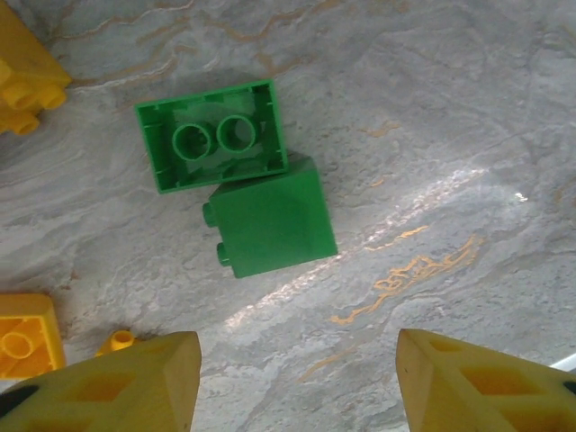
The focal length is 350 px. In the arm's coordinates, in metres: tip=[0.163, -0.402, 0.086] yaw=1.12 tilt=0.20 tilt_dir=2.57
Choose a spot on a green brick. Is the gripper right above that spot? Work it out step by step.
Green brick: at (217, 137)
Where the gripper would land: (293, 256)
Offset right in the picture ≈ -0.026 m
Offset up in the picture ≈ 0.053 m
Picture right, in the arm's axes = (cos(yaw), sin(yaw)) = (cos(1.12), sin(1.12)) = (0.436, 0.900)
Picture up, in the arm's axes = (-sin(yaw), cos(yaw)) = (-0.900, 0.436)
Move = offset right * picture right + offset up * picture up = -0.026 * (0.436, 0.900) + 0.053 * (-0.900, 0.436) = (-0.059, 0.000) m
Target = tip + move = (0.163, -0.402) + (-0.059, 0.000) = (0.104, -0.402) m
Length of the move = sqrt((-0.059)^2 + 0.000^2) = 0.059 m
Lined up (within 0.02 m)? 0.059 >= 0.02, so no
